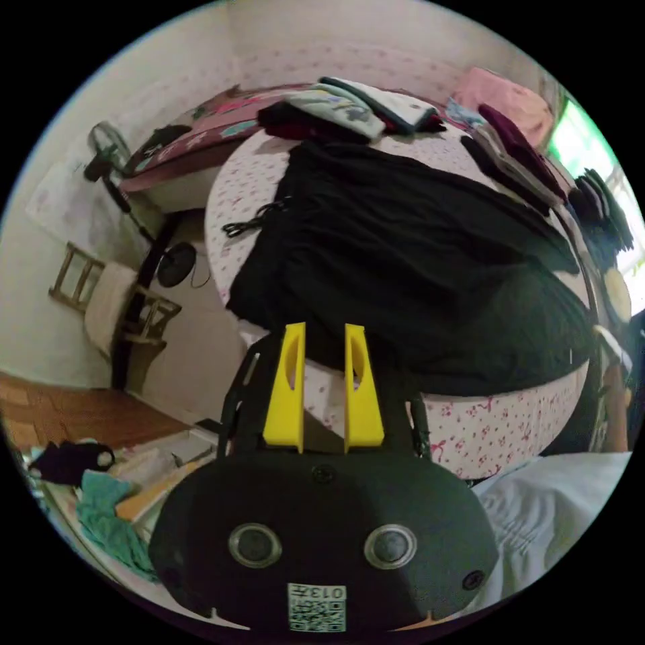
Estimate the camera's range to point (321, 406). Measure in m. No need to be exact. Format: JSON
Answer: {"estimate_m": 0.20}
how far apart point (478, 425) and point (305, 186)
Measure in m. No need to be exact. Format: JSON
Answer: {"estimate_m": 0.45}
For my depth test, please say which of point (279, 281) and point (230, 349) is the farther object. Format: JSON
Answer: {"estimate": "point (230, 349)"}
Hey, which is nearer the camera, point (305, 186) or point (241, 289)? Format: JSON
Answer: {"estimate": "point (241, 289)"}
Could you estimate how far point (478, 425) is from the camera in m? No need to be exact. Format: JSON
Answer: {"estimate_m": 0.19}
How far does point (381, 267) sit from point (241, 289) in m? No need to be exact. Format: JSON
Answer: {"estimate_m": 0.18}
